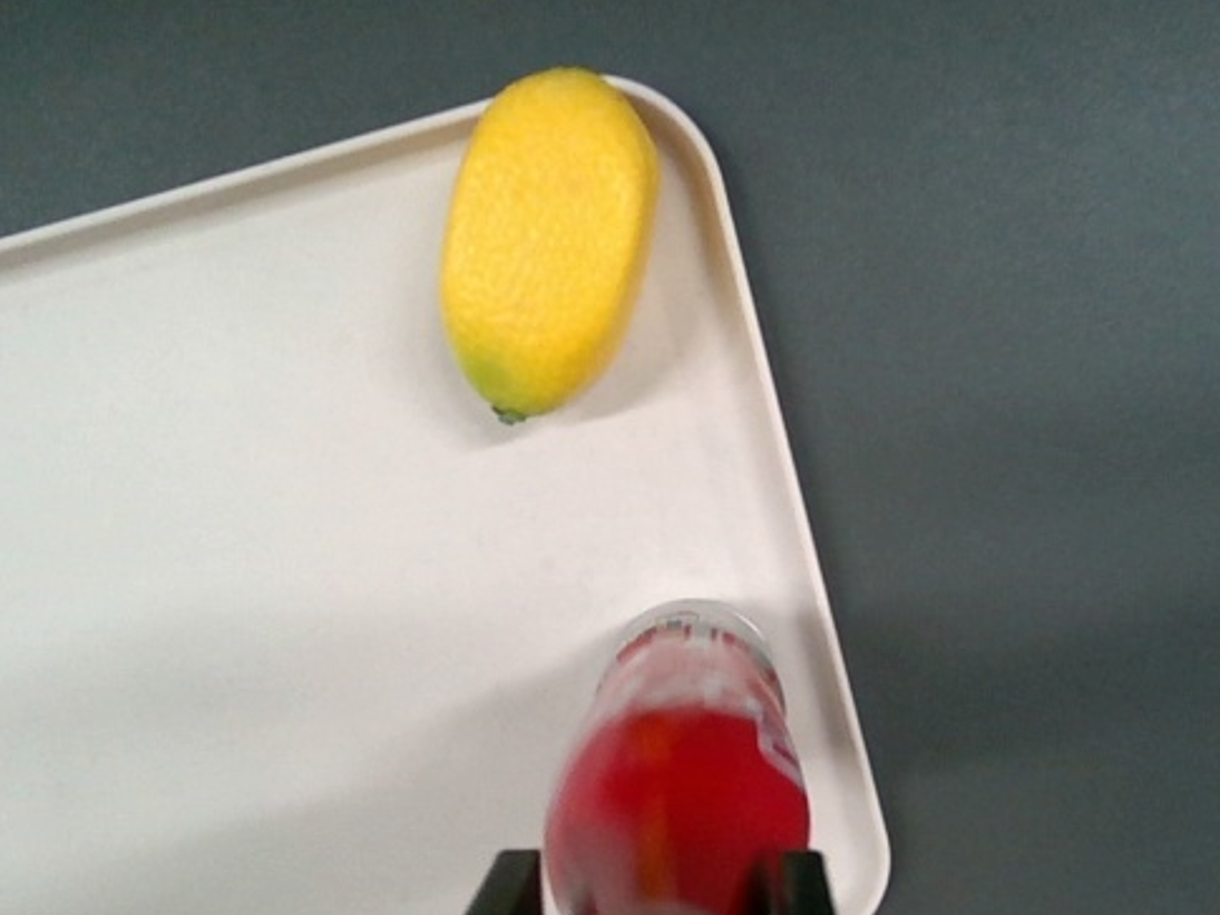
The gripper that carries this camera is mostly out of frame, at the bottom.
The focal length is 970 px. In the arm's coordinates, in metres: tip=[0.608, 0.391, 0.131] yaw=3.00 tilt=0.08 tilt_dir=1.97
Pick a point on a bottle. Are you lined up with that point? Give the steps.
Bottle: at (682, 783)
Spot straight below the gripper: (647, 902)
Offset right in the picture ≈ 0.007 m
Offset up in the picture ≈ 0.018 m
Picture right, in the arm's axes = (cos(yaw), sin(yaw)) = (cos(3.00), sin(3.00)) = (-0.990, 0.141)
Picture up, in the arm's axes = (-sin(yaw), cos(yaw)) = (-0.141, -0.990)
Move = offset right · picture right + offset up · picture up = 0.007 · (-0.990, 0.141) + 0.018 · (-0.141, -0.990) = (-0.009, -0.017) m
New position = tip + move = (0.608, 0.391) + (-0.009, -0.017) = (0.599, 0.374) m
Length of the move = √((-0.009)² + (-0.017)²) = 0.019 m
Lined up (within 0.02 m)? 0.019 < 0.02, so yes
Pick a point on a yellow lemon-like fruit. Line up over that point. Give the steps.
Yellow lemon-like fruit: at (549, 227)
Spot straight below the gripper: (647, 902)
Offset right in the picture ≈ -0.019 m
Offset up in the picture ≈ 0.115 m
Picture right, in the arm's axes = (cos(yaw), sin(yaw)) = (cos(3.00), sin(3.00)) = (-0.990, 0.141)
Picture up, in the arm's axes = (-sin(yaw), cos(yaw)) = (-0.141, -0.990)
Move = offset right · picture right + offset up · picture up = -0.019 · (-0.990, 0.141) + 0.115 · (-0.141, -0.990) = (0.003, -0.117) m
New position = tip + move = (0.608, 0.391) + (0.003, -0.117) = (0.611, 0.274) m
Length of the move = √(0.003² + (-0.117)²) = 0.117 m
Lined up before the move (within 0.02 m)? 0.117 ≥ 0.02, so no
